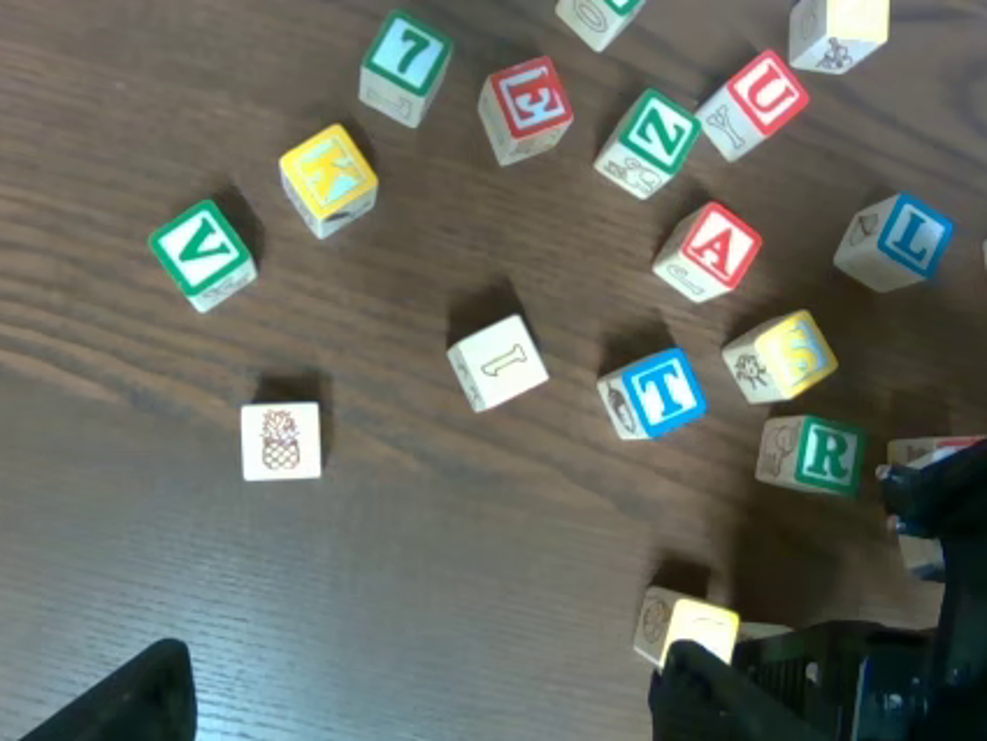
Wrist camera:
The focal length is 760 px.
### How far from the tips of my gripper is the red-lettered cube at 709,252?
28.2 cm

### How far off is the pineapple block at 282,426 from the hand's fingertips?
21.2 cm

